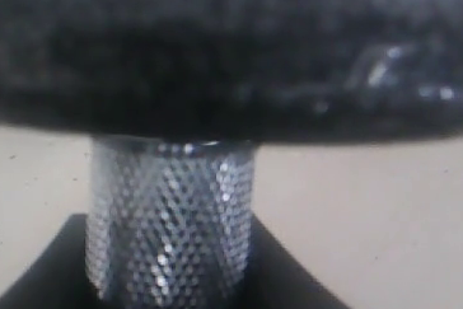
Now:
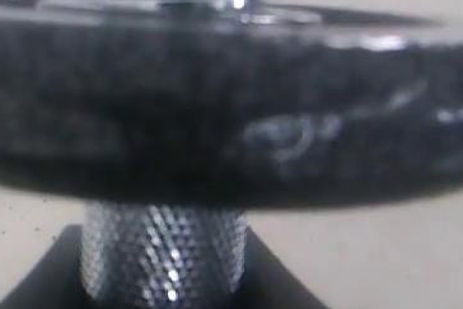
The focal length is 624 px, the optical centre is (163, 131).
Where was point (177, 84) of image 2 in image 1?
moved
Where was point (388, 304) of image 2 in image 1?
out of view
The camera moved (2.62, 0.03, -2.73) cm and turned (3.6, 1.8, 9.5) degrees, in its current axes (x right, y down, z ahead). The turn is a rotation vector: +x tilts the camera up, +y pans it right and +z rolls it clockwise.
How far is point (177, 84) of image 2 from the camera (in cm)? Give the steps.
Match in image 1: it moved, so can't triangulate
Depth ≈ 7.3 cm
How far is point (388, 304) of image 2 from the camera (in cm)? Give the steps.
Match in image 1: out of view, so can't triangulate
Depth ≈ 23.1 cm
